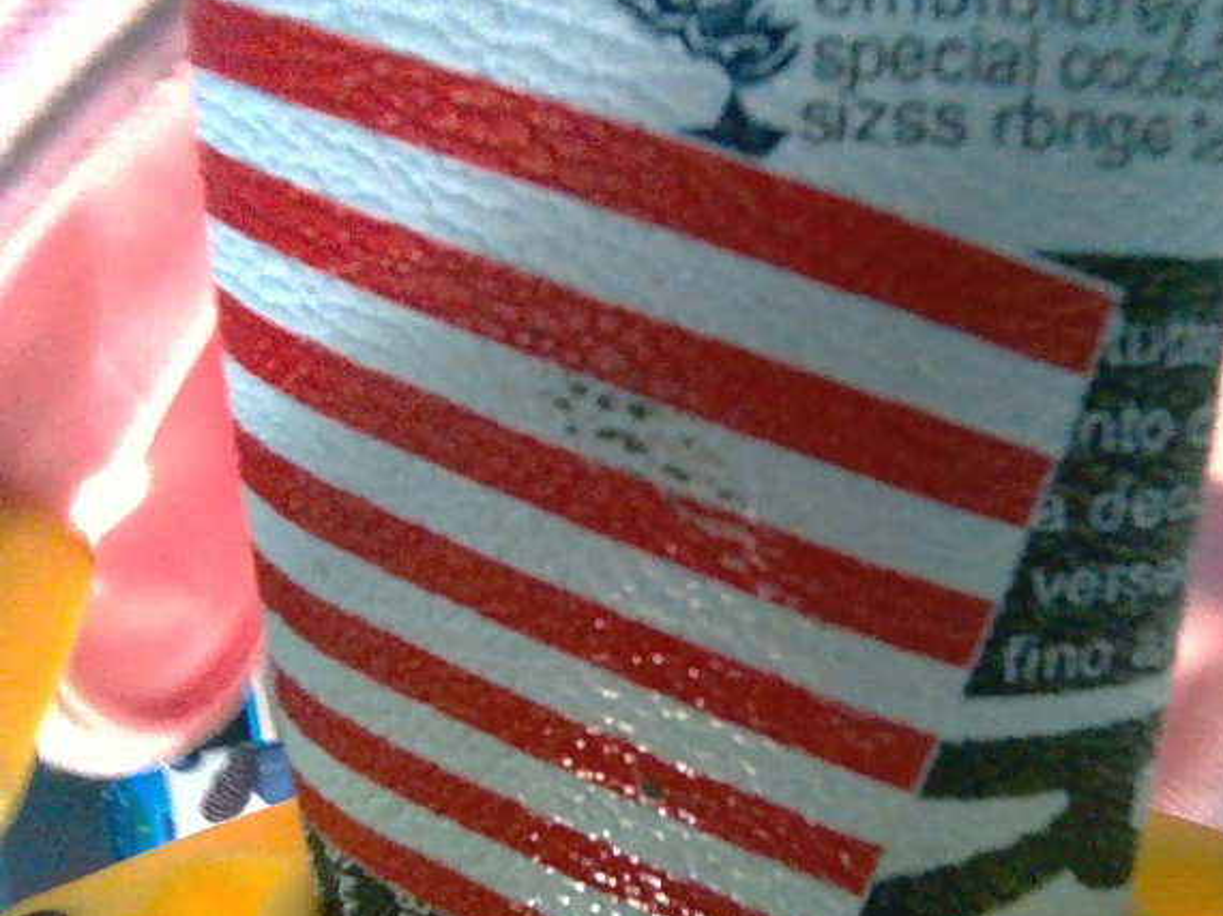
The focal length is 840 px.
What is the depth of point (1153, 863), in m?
0.070
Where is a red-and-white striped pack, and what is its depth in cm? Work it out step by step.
Position in the image: (666, 477)
Endpoints: (249, 497), (1196, 497)
Size in the image = 1196 − 249 = 947 px
Actual size ≈ 5.7 cm
Depth = focal length × actual size / size in the image = 840 × 5.7 / 947 = 5.1 cm
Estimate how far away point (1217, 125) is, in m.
0.043
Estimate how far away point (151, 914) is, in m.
0.065
